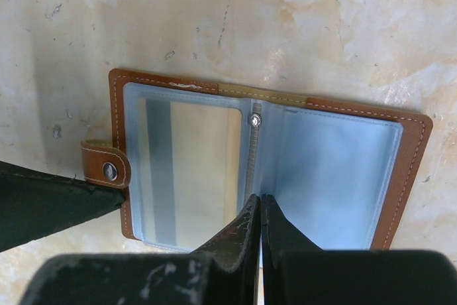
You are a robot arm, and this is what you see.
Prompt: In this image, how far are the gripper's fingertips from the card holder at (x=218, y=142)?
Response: 0.037m.

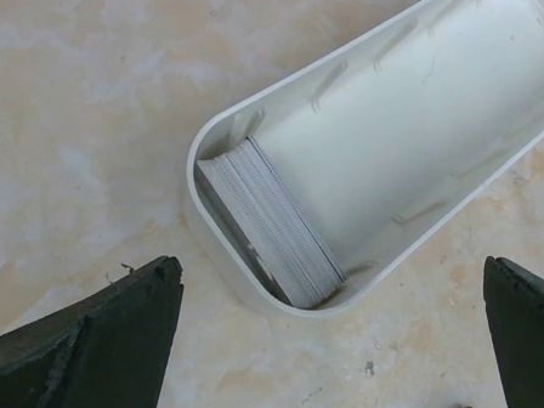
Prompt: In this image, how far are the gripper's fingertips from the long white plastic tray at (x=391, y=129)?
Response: 0.213m.

